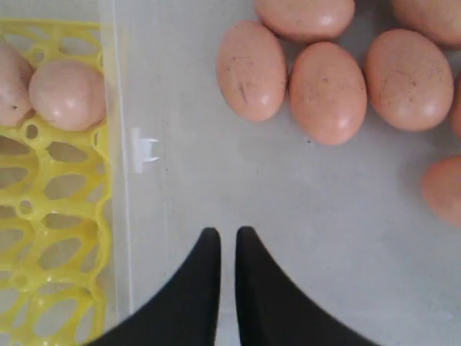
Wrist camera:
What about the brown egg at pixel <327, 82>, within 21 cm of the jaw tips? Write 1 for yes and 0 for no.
1
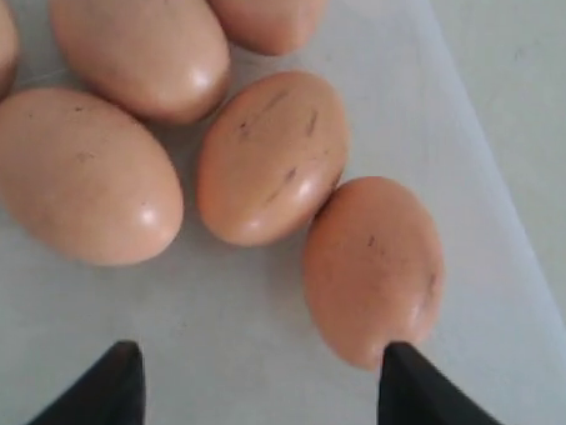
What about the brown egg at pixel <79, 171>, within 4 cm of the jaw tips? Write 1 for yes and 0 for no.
0
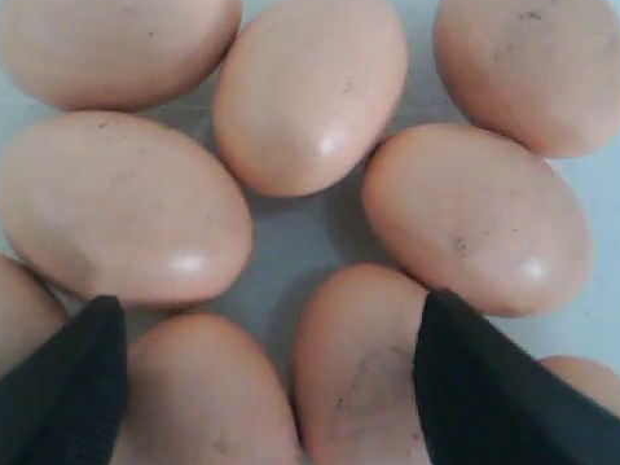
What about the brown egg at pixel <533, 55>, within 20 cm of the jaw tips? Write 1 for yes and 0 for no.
1
